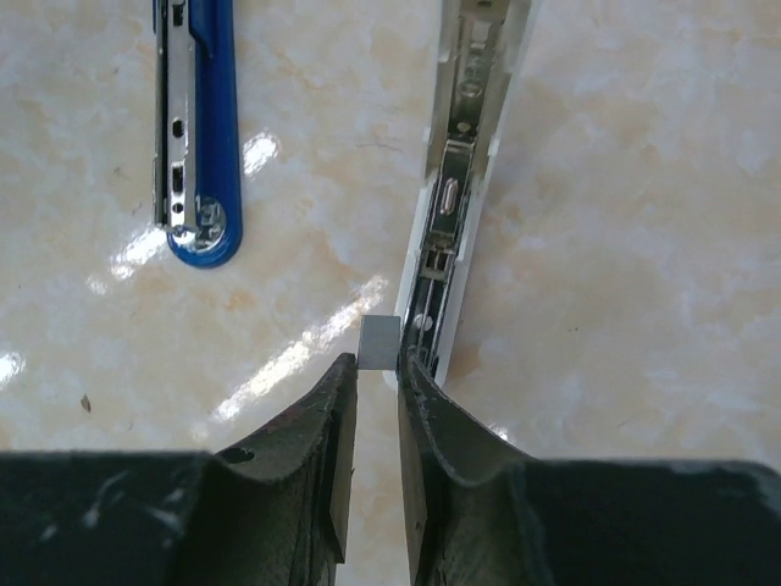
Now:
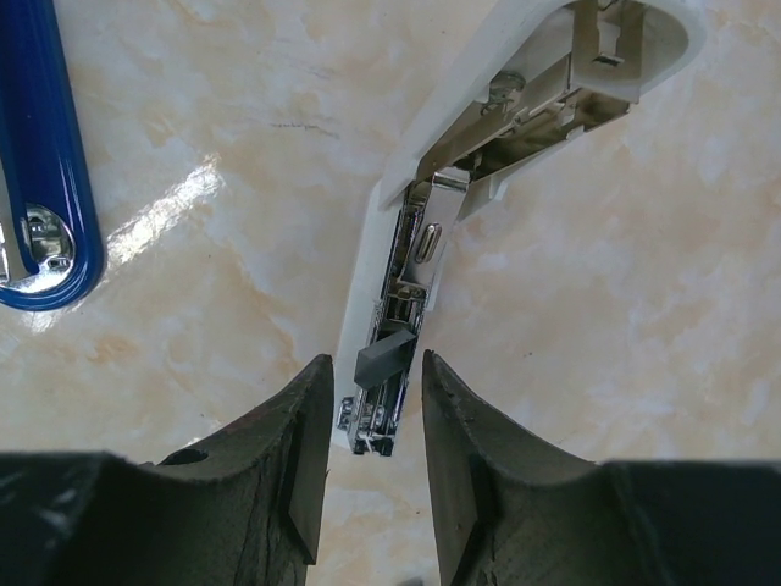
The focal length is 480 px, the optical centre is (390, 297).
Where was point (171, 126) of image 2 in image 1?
[292, 150]
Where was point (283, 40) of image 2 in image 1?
[366, 92]
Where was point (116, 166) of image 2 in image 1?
[257, 177]
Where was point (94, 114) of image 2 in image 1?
[248, 146]
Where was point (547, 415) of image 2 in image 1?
[601, 394]
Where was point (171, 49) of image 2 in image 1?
[296, 104]
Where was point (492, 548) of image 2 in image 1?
on the gripper
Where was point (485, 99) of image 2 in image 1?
[444, 59]
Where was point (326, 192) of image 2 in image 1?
[392, 189]
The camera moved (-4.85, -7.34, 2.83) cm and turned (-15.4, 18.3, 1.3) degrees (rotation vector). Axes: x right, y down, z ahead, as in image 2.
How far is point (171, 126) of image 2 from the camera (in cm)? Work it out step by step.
Match in image 1: (292, 150)
Lens distortion: small
Corrected for the turn = (292, 150) rotated by (15.4, -18.3, -1.3) degrees = (78, -39)
Shift in y = -39 − 126 = -165 px
Pixels from centre = -39 − 297 = -336 px
Depth = (focal length × move down − pixels from centre × move ahead) ÷ shift = (480 × (-7.34) − (-336) × 2.83) ÷ (-165) = (-3523.2 − (-950.88)) ÷ (-165) = -2572.32 ÷ (-165) = 15.6 cm
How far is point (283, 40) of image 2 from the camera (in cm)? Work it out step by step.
Match in image 1: (366, 92)
Lens distortion: small
Corrected for the turn = (366, 92) rotated by (15.4, -18.3, -1.3) degrees = (175, -110)
Shift in y = -110 − 40 = -150 px
Pixels from centre = -110 − 297 = -407 px
Depth = (focal length × move down − pixels from centre × move ahead) ÷ shift = (480 × (-7.34) − (-407) × 2.83) ÷ (-150) = (-3523.2 − (-1151.81)) ÷ (-150) = -2371.39 ÷ (-150) = 15.8 cm
